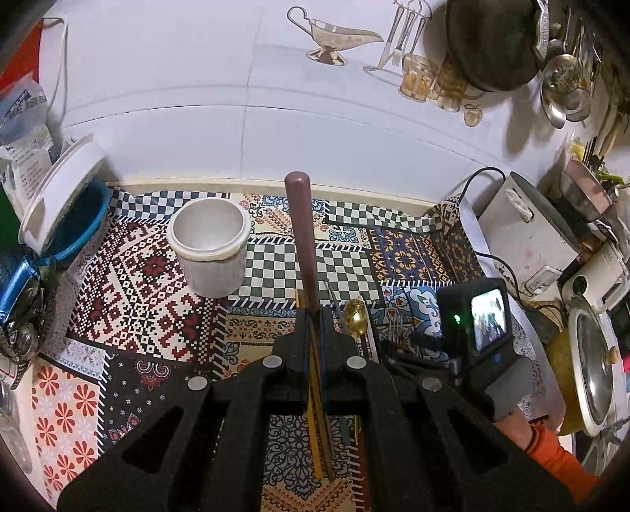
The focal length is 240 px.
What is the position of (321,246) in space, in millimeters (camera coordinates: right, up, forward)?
(9, 11, 377)

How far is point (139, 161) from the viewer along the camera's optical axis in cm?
30.6

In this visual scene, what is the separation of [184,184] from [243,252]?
20.3 centimetres

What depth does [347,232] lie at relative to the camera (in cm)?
41.4

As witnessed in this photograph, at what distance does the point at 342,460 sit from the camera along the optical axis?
0.600ft

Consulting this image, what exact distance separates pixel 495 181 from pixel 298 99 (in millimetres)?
482

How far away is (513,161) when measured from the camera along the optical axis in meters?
0.401

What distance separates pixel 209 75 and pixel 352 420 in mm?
463

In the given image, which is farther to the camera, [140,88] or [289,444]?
[140,88]

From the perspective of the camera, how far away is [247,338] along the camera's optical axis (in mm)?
257

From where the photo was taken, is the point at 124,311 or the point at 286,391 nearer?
the point at 286,391

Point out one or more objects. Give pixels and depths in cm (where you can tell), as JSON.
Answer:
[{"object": "brown chopstick", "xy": [301, 236]}, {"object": "patterned cloth", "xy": [130, 268], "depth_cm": 26.8}, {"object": "white cup", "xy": [209, 240], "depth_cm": 26.7}]

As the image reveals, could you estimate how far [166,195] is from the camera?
1.138 ft

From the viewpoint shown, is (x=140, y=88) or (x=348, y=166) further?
(x=348, y=166)

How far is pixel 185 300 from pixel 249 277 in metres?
0.092

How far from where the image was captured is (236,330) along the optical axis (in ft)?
0.851

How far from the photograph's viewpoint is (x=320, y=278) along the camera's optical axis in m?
0.337

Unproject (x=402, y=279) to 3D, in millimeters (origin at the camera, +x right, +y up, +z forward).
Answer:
(139, -41, 367)
